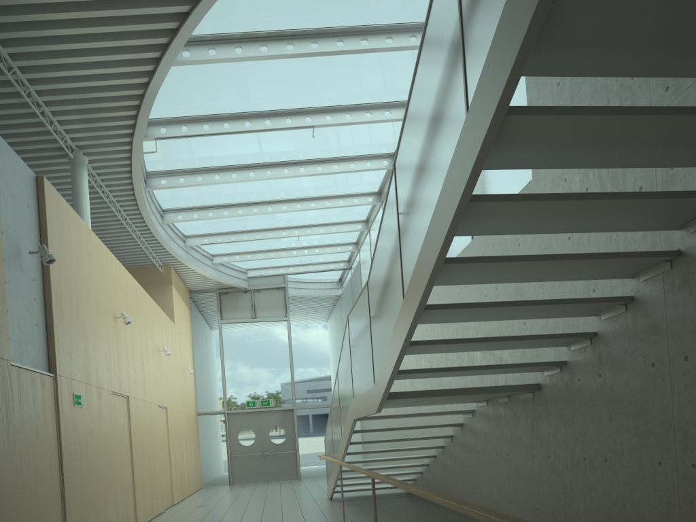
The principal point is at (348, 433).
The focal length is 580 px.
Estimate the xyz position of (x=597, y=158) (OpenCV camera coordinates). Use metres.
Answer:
(1.21, -1.33, 2.80)

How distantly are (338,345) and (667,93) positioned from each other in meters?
13.8

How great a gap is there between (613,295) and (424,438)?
4216 mm

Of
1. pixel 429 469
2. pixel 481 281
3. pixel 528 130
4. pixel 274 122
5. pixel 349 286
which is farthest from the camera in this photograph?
pixel 349 286

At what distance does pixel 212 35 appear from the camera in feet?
21.6

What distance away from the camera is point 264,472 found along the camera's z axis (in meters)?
16.9

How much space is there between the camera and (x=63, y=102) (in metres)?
6.71

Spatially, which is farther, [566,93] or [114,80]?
[114,80]

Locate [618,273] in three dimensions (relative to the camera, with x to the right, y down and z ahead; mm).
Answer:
(1786, -1057, 3807)

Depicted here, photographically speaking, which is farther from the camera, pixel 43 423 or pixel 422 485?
pixel 422 485

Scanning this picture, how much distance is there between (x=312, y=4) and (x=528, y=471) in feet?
18.2

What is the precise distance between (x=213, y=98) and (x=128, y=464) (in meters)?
5.30

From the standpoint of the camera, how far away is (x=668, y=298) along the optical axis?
3623 millimetres

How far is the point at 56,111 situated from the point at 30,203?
1939mm

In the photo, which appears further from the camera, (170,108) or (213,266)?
(213,266)

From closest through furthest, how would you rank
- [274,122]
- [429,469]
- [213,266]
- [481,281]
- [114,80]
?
[481,281] < [114,80] < [274,122] < [429,469] < [213,266]

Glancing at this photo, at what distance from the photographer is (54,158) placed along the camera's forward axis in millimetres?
7927

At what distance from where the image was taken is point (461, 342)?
4325 millimetres

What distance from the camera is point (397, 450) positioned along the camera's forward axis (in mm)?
8636

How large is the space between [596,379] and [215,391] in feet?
44.3

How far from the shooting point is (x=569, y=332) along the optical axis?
4844 millimetres

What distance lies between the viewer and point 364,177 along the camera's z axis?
11210 millimetres

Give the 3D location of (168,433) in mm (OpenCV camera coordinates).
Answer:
(-3710, -11, 11961)
